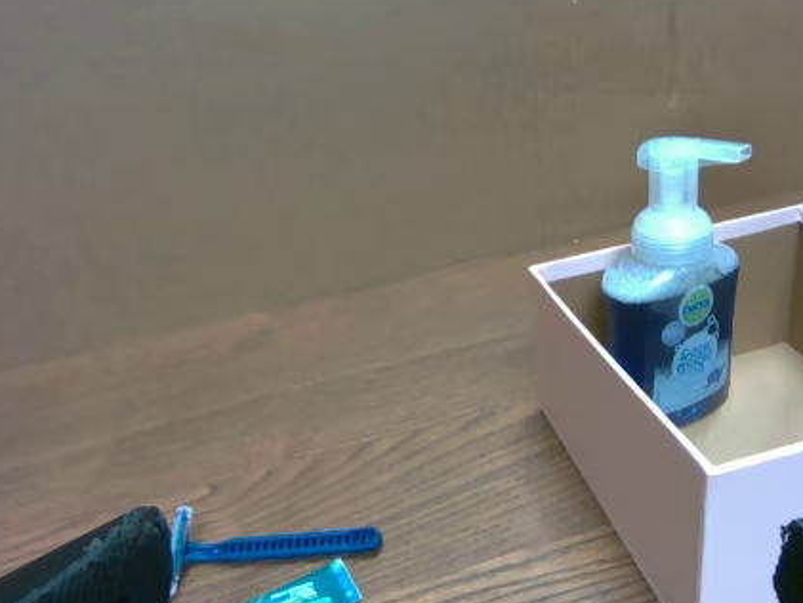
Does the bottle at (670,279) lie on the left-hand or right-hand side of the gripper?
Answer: Right
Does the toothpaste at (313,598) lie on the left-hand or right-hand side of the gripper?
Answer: Left
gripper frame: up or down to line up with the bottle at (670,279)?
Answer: Down
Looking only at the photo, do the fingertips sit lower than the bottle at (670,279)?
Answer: Yes
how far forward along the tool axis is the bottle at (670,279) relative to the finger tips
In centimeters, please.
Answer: 22.5 cm
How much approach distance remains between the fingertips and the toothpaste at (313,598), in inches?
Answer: 5.1 in
